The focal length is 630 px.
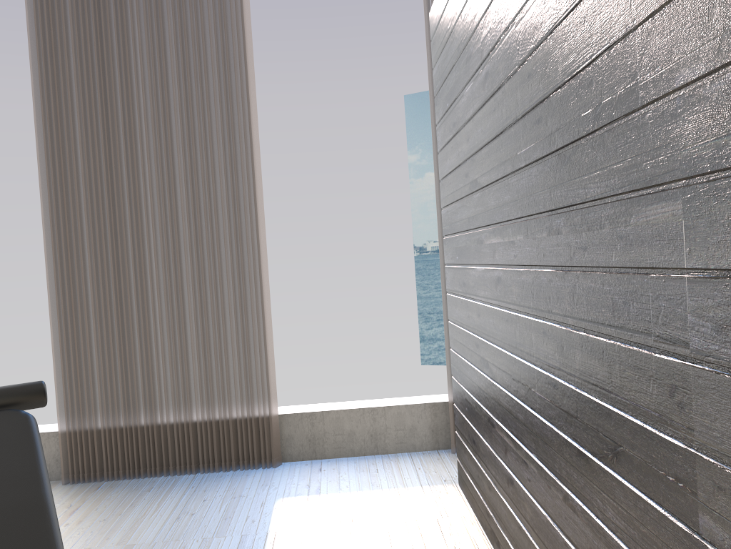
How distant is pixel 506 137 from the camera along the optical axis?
1.75 meters

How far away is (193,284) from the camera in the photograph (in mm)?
3279

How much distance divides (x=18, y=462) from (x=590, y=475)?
145 centimetres

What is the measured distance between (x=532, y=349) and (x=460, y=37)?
1191mm

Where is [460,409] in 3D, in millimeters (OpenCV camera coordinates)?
(409, 581, 2720)

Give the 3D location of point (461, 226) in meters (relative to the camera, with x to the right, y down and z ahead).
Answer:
(0.37, -0.18, 2.44)

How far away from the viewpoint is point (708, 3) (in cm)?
80

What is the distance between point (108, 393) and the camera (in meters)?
3.29

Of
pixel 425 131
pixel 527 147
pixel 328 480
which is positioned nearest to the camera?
pixel 527 147

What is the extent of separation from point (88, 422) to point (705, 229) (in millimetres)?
3181

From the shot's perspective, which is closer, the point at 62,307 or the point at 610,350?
the point at 610,350

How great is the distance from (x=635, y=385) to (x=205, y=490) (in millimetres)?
2486

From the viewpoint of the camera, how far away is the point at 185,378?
3305 millimetres

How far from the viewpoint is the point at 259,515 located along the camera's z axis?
8.85 ft

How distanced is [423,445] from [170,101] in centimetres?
225

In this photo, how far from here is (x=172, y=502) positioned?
2.92m

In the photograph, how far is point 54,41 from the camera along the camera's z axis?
323 centimetres

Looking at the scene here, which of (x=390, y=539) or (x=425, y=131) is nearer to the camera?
(x=390, y=539)

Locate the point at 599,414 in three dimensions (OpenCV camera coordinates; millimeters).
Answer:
(456, 272, 1234)

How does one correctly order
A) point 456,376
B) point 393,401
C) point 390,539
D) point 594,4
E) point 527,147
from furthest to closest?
point 393,401, point 456,376, point 390,539, point 527,147, point 594,4

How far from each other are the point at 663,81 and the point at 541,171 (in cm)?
56

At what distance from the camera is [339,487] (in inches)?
117

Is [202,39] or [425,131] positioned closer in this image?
[202,39]
